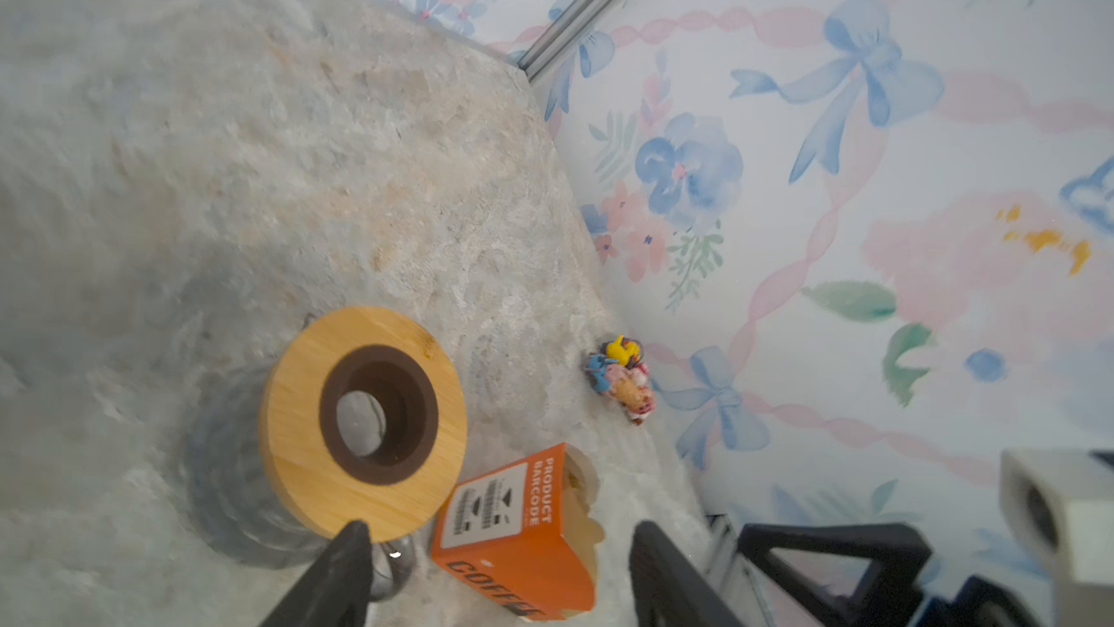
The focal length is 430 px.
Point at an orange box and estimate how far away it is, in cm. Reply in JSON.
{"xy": [517, 536], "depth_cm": 26.0}
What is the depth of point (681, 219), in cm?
63.0
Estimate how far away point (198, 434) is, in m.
0.24
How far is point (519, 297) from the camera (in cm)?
48.3
